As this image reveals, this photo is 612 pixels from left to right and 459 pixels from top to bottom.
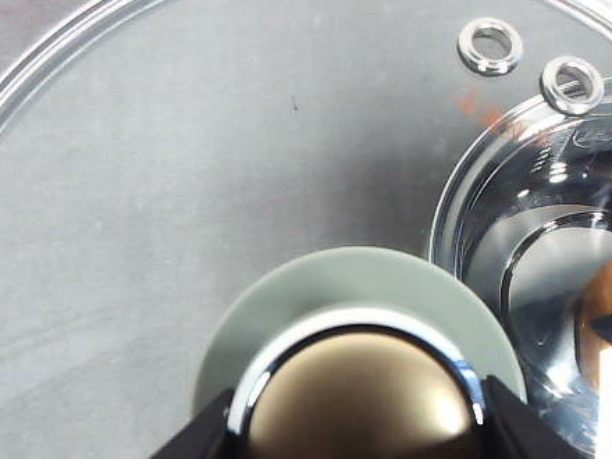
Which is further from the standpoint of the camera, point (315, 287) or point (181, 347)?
point (181, 347)

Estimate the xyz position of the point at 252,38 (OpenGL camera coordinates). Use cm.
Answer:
(-4.8, 17.4, -59.1)

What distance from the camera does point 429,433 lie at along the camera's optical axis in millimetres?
102

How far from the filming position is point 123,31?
17.1 cm

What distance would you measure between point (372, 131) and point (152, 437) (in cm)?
29.8

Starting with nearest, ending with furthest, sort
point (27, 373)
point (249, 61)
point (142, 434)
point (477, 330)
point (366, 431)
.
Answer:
point (366, 431), point (477, 330), point (142, 434), point (27, 373), point (249, 61)

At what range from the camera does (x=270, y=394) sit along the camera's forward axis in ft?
0.35

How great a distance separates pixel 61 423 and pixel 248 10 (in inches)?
15.26

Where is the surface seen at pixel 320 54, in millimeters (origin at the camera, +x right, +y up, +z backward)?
(14, 156, -573)

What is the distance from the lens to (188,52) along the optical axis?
0.60 metres

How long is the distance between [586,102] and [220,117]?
1.389 ft

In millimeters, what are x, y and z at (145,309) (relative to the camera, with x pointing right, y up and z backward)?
(-126, -64, -516)

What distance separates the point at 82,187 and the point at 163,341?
0.518 ft

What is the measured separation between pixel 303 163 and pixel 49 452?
11.60 inches

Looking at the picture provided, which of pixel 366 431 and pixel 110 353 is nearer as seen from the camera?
pixel 366 431

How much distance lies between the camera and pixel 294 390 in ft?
0.34

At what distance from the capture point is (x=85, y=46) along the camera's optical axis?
168 millimetres

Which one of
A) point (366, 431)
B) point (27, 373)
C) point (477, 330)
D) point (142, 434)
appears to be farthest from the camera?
point (27, 373)

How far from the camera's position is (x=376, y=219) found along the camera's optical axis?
510mm

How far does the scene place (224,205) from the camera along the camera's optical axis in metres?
0.54

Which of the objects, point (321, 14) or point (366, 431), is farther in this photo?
point (321, 14)

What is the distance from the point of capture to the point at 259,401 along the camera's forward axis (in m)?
0.11

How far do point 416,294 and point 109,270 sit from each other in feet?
1.48
